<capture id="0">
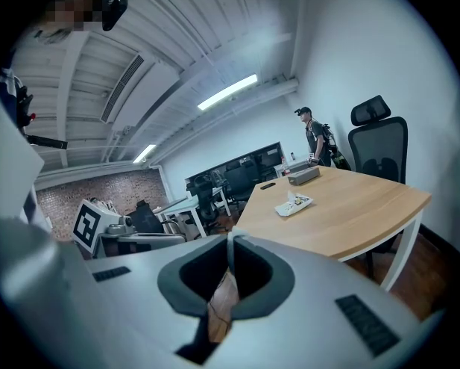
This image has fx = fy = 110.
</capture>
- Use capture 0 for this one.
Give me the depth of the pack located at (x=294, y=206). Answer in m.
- ~0.47 metres.
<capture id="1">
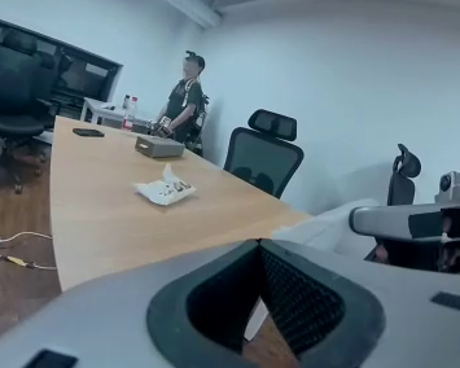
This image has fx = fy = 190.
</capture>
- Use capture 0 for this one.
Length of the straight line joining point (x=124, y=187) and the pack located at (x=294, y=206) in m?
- ~4.76 metres.
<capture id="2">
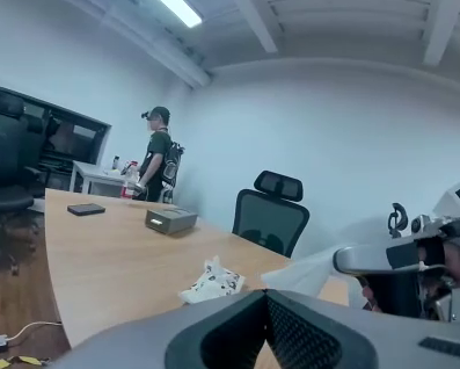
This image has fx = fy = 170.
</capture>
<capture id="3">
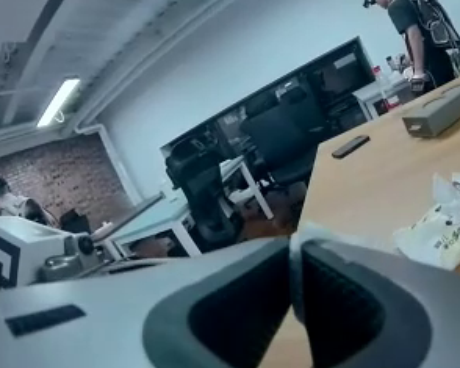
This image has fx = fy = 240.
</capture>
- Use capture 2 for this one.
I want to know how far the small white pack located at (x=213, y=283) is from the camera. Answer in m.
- ~0.34 metres.
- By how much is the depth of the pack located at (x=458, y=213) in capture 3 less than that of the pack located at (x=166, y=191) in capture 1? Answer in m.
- 0.32 metres.
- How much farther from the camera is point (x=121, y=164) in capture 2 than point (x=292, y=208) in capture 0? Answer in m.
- 2.15 metres.
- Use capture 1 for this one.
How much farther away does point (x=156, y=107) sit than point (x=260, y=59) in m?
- ~1.08 metres.
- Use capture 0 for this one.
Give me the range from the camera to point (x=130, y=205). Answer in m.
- ~3.14 metres.
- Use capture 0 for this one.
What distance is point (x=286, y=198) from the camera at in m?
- ~0.65 metres.
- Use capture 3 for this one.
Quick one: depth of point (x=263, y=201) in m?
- ~2.57 metres.
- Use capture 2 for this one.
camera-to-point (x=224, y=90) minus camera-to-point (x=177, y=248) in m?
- ~1.86 metres.
